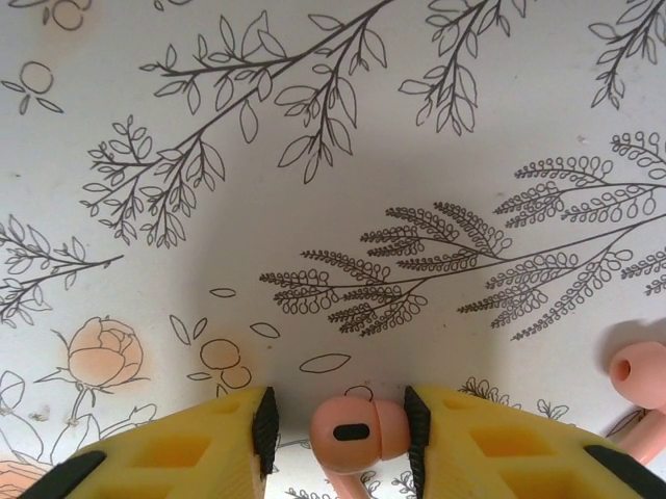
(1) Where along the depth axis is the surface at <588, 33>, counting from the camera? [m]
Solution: 0.071 metres
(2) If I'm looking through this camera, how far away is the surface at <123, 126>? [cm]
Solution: 7.6 centimetres
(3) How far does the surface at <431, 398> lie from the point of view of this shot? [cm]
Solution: 8.2 centimetres
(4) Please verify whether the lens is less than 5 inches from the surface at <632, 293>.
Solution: yep
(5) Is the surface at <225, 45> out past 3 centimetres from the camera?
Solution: yep
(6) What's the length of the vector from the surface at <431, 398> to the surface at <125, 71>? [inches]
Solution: 3.4 inches
